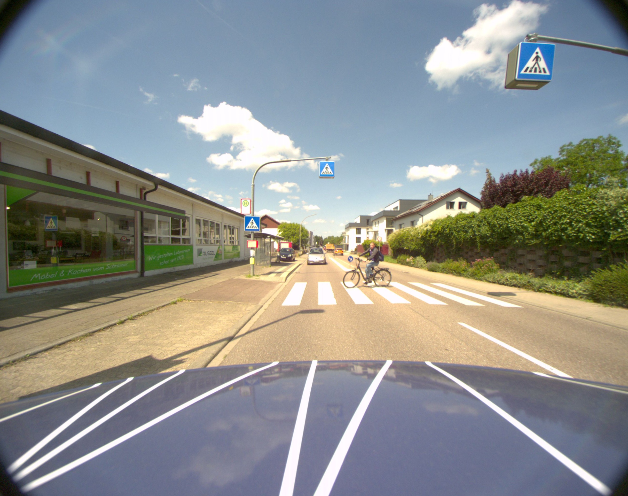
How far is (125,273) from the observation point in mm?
9385

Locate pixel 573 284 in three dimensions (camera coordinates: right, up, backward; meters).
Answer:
(8.79, -1.17, -7.50)

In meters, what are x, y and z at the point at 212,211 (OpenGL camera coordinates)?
(-7.90, 2.97, -16.95)

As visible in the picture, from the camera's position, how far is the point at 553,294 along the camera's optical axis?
729 centimetres

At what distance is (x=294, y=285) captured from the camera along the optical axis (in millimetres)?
9960

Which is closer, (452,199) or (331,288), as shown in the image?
(331,288)

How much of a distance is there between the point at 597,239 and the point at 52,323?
14.2m

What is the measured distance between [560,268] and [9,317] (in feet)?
52.7

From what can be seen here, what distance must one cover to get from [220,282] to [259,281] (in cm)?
181

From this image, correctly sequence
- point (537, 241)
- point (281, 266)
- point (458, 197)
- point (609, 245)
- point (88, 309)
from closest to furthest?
point (88, 309), point (609, 245), point (537, 241), point (281, 266), point (458, 197)

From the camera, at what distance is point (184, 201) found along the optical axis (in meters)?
13.1

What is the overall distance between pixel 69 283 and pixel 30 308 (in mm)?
2126

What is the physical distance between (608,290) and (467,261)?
24.7 feet

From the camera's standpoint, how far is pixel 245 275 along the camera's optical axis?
11690 mm

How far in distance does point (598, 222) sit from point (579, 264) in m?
1.71

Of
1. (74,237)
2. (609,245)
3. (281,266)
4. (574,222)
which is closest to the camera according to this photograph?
(609,245)

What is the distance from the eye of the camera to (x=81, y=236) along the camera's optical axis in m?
11.3

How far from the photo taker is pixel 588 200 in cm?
702

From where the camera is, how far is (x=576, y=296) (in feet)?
22.0

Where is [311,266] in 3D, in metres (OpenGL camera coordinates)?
(-0.30, -1.42, -19.51)

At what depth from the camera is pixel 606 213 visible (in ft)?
21.4

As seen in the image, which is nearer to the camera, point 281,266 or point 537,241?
point 537,241

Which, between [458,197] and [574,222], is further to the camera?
[458,197]
